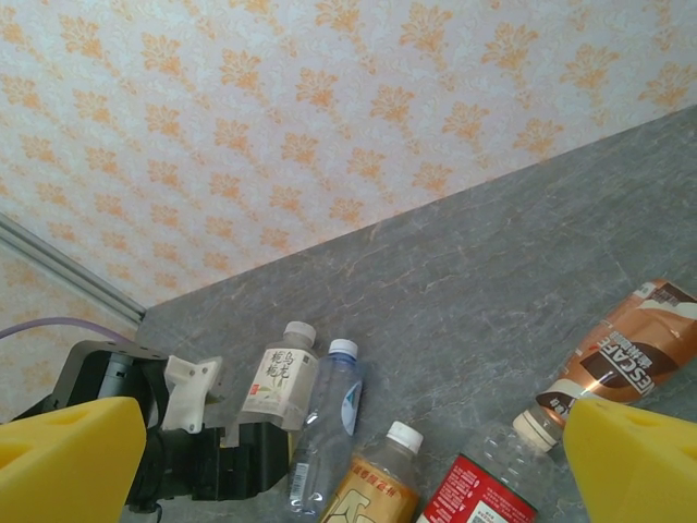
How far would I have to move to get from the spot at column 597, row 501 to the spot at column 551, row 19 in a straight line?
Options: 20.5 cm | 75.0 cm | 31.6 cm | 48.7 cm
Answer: 48.7 cm
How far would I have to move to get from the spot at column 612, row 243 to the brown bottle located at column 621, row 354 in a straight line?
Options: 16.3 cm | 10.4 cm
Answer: 16.3 cm
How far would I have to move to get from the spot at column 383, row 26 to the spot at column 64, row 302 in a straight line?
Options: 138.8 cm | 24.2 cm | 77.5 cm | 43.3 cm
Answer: 77.5 cm
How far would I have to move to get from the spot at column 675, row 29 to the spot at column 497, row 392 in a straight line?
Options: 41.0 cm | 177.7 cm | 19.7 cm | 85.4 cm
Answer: 41.0 cm
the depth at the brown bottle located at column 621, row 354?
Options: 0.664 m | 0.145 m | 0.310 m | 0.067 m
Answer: 0.310 m
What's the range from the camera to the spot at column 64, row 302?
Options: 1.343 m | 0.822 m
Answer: 0.822 m
